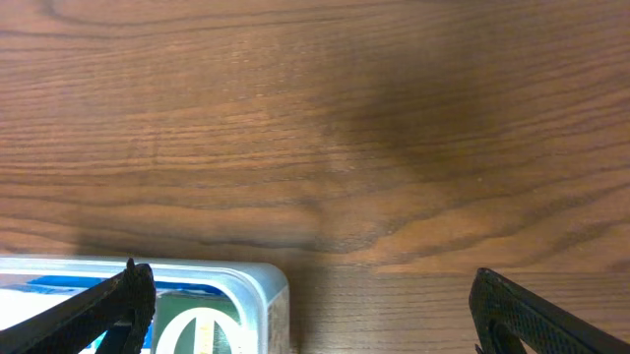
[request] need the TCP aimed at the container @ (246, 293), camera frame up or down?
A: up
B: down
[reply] B
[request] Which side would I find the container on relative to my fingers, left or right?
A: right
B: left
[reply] B
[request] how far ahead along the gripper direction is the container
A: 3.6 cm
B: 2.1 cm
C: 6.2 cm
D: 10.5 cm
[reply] A
